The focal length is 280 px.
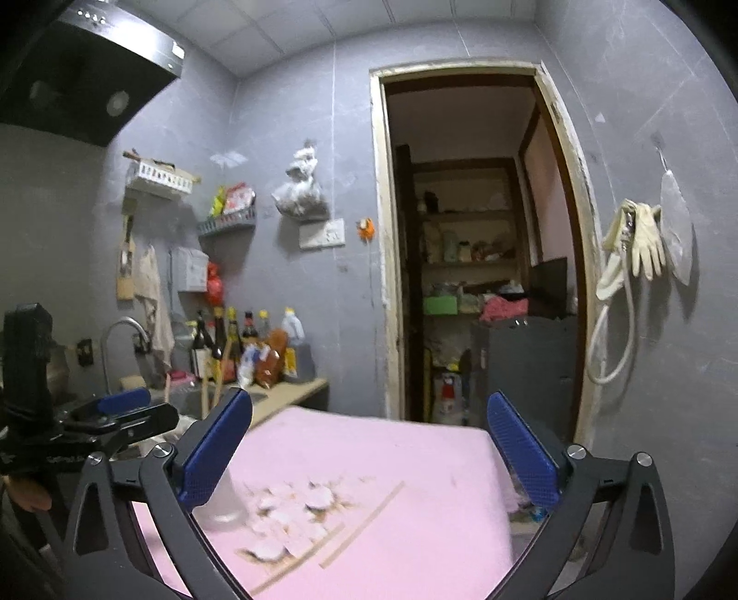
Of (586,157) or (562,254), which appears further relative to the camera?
(562,254)

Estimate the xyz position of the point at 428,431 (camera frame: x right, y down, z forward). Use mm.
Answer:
(124, 247, 521)

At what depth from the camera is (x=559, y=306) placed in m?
1.124

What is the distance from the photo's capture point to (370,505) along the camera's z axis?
312 mm

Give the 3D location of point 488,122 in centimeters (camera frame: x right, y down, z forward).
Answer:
(92.6, -140.1, 166.0)

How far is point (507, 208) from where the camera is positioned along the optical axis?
1.895m

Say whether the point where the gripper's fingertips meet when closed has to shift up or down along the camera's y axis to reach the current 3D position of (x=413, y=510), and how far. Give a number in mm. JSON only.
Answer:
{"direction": "down", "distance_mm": 223}

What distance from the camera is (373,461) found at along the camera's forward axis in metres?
0.426

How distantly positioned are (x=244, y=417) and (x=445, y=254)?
2119 millimetres

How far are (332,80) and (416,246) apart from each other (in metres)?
1.263

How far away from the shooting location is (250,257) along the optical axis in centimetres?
105.3

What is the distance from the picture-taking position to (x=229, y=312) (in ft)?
3.343

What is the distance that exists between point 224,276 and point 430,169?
1730 mm

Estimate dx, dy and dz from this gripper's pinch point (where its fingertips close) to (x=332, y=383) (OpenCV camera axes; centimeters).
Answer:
(-11.8, 22.8, 83.8)

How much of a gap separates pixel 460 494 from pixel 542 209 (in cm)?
178.2

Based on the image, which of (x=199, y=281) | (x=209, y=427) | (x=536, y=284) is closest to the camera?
(x=209, y=427)

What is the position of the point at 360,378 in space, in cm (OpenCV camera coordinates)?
(-1.9, 23.8, 94.0)

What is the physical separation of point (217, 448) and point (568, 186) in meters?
1.163

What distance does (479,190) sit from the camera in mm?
1998

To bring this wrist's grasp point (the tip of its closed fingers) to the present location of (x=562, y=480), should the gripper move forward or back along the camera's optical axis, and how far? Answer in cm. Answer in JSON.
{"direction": "back", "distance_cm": 7.4}

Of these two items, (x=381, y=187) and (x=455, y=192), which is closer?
(x=381, y=187)

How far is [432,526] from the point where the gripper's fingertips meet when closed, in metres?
0.268

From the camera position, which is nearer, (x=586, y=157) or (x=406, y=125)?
(x=586, y=157)

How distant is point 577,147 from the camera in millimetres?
667

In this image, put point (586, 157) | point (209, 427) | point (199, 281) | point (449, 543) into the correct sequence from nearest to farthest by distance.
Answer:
point (209, 427) → point (449, 543) → point (586, 157) → point (199, 281)

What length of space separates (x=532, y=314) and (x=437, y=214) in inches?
41.29

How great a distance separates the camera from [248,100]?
1.070 metres
